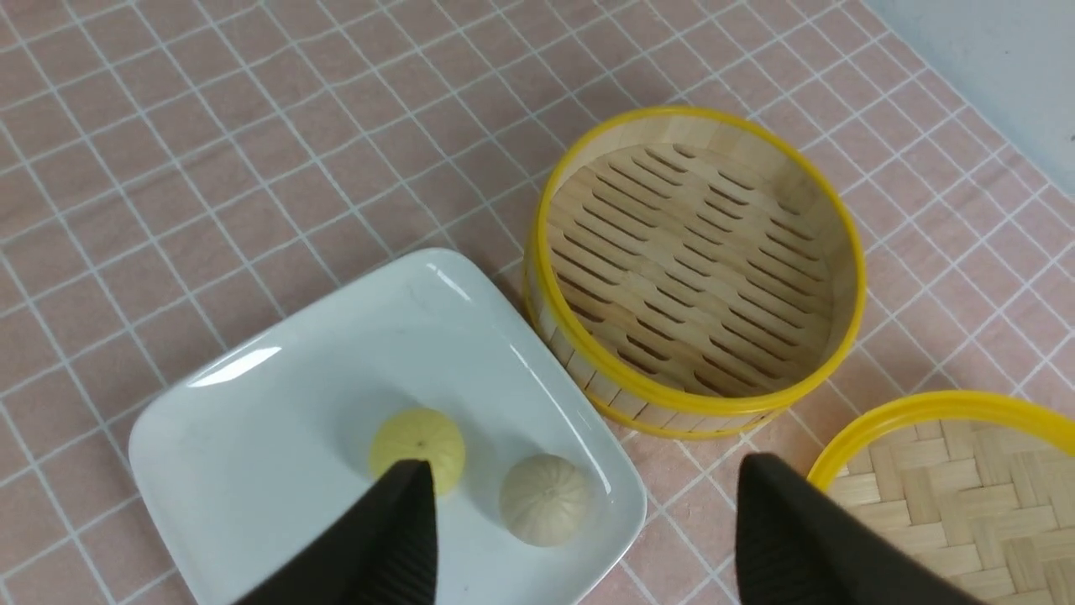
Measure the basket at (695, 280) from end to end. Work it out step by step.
Physical size ≈ 22.3 cm
Edges: (585, 136), (795, 400)
Apparent size = sqrt((795 - 585)^2 + (400 - 136)^2) = 337 px
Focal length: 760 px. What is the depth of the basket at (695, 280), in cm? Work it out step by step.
Distance = focal length * physical size / apparent size = 760 * 22.3 / 337 = 50.3 cm
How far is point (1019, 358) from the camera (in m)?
0.576
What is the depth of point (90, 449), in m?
0.449
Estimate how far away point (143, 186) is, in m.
0.528
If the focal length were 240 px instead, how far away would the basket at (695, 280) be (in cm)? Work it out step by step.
Distance = focal length * physical size / apparent size = 240 * 22.3 / 337 = 15.9 cm
